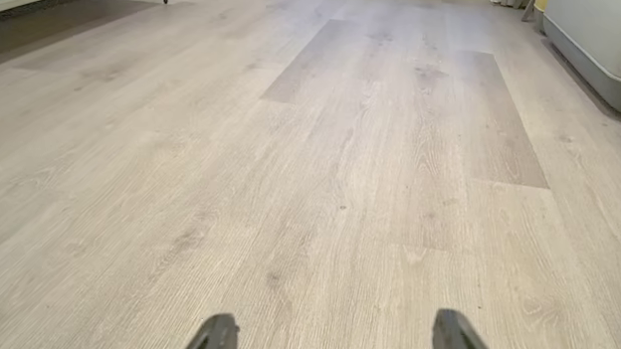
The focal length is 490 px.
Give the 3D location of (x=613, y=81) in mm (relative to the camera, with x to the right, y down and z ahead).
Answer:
(926, -282, 1527)

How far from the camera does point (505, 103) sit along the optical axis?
5.291 ft

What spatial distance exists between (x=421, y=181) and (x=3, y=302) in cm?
79.6

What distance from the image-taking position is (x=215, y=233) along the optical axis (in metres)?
0.859

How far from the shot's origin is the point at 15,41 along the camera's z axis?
1.848 m

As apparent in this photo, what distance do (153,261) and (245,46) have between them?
1.367 m

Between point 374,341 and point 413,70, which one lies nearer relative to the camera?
point 374,341

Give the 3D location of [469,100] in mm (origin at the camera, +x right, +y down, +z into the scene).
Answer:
(507, -228, 1610)

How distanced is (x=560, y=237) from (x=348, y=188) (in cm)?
42.0

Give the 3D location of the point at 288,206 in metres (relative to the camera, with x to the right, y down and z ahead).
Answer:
(-0.042, 0.065, 0.957)

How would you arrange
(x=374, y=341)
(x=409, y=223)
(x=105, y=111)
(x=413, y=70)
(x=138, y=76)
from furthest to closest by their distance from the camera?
(x=413, y=70)
(x=138, y=76)
(x=105, y=111)
(x=409, y=223)
(x=374, y=341)

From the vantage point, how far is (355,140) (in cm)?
126.4

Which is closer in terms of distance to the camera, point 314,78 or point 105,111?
point 105,111

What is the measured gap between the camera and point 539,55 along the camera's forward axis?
7.302ft

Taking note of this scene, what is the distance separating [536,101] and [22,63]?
5.376 ft

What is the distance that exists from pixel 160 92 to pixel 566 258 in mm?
1137

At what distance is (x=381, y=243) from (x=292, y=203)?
20.3 cm

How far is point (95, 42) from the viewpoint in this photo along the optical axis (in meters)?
1.900

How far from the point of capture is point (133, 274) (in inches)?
29.30

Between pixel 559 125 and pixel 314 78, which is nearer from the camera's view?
pixel 559 125

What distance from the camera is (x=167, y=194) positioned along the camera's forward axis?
0.963m

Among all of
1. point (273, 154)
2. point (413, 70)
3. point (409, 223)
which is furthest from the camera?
point (413, 70)

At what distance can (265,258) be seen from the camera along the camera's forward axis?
0.802m
